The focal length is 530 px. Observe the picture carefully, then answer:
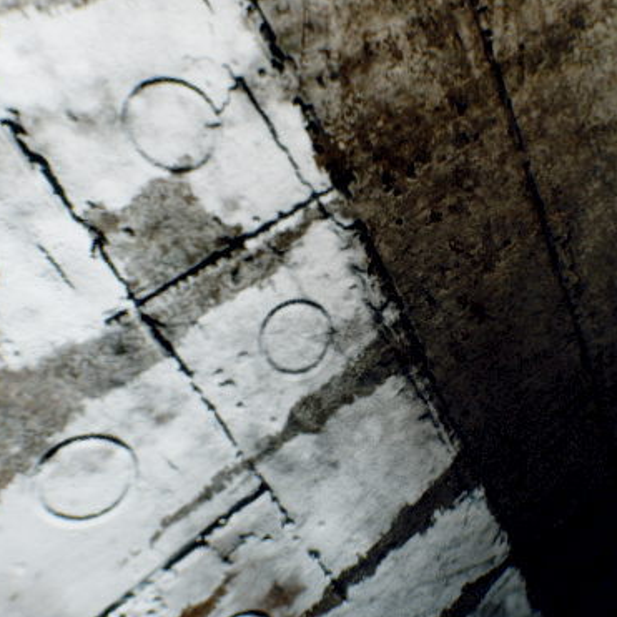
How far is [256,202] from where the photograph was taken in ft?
2.47

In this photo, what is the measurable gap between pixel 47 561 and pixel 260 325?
1.29 ft

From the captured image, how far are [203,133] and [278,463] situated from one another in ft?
1.58

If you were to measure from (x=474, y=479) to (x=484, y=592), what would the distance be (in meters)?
0.26

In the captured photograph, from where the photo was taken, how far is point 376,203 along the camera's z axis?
83cm

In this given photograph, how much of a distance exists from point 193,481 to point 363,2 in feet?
2.37

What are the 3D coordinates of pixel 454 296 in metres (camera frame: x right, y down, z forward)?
(0.26, -0.02, 0.91)

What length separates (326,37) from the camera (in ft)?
2.49

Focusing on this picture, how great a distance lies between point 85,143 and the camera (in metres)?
0.66

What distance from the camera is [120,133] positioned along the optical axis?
2.22ft

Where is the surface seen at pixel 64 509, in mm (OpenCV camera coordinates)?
(-298, 252, 711)

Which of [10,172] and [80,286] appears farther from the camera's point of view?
[80,286]

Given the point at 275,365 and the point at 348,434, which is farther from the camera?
the point at 348,434

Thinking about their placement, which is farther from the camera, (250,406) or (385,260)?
(385,260)

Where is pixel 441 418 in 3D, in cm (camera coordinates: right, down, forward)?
(25, 20, 94)

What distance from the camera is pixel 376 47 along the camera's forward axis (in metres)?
0.79

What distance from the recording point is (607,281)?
3.35 ft

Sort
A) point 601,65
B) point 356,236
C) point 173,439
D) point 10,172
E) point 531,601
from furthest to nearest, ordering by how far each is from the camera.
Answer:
point 531,601, point 601,65, point 356,236, point 173,439, point 10,172

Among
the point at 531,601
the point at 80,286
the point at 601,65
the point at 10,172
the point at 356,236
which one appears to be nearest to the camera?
the point at 10,172

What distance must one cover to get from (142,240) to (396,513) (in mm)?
619

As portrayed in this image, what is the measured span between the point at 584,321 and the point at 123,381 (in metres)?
0.86

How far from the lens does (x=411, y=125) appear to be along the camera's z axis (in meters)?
0.83

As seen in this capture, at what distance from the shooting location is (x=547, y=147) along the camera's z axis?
917 millimetres
